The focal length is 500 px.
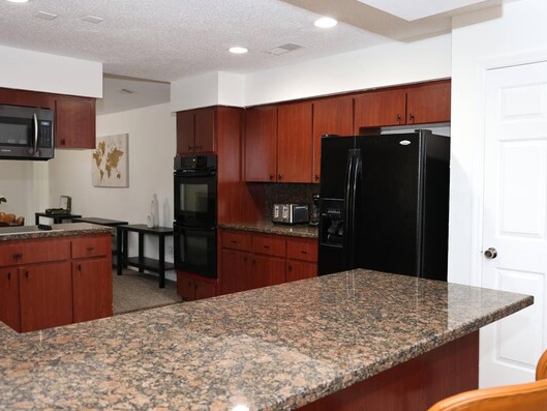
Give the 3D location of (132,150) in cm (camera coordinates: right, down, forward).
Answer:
(-209, -81, 741)

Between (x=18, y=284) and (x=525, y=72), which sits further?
(x=18, y=284)

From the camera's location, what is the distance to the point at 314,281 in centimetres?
205

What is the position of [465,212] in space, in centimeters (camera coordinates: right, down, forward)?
(122, 5, 319)

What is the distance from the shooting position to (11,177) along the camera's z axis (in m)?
8.46

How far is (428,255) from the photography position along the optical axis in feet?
10.4

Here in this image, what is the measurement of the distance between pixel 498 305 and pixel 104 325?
1248 millimetres

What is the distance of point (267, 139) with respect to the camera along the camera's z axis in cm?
501

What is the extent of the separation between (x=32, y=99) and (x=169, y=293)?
8.66 feet

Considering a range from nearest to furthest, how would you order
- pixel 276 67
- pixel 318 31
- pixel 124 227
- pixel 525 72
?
pixel 525 72, pixel 318 31, pixel 276 67, pixel 124 227

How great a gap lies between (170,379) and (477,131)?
2.71m

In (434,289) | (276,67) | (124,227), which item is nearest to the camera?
(434,289)

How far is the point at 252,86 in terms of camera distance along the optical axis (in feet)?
16.6

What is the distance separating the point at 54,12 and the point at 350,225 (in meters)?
2.36

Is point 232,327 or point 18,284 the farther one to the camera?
point 18,284

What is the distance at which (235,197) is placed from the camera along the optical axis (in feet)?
17.0

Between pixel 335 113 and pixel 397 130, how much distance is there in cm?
56

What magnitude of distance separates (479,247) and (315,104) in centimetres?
207

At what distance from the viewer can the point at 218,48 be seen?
4.05 m

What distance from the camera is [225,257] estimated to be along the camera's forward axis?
5046 mm

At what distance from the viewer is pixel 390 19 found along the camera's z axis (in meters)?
3.32

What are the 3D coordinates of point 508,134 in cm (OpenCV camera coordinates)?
(140, -43, 299)

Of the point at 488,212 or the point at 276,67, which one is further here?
the point at 276,67
